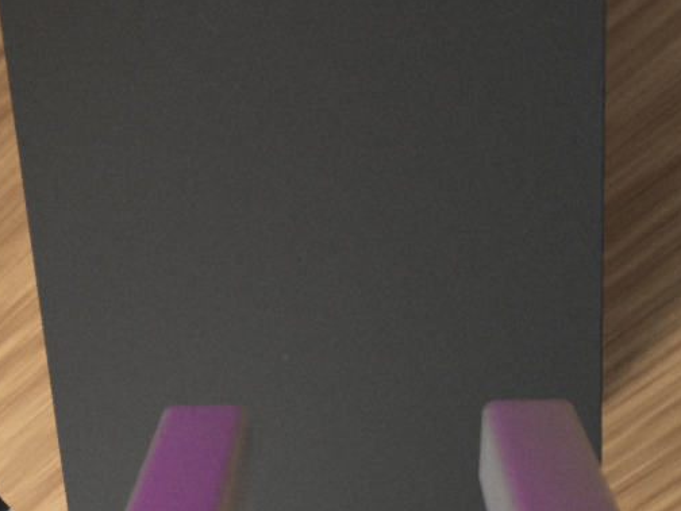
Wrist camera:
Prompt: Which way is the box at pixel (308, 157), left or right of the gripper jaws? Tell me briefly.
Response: Hmm, left.

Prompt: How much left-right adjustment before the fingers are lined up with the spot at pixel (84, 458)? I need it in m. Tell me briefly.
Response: 0.090 m to the left or so.

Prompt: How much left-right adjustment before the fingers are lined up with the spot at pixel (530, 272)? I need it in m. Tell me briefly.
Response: Approximately 0.050 m to the right.

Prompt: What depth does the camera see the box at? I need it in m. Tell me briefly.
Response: It's 0.193 m away.

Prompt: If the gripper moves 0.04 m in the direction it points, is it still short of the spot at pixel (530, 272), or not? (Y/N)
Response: Y

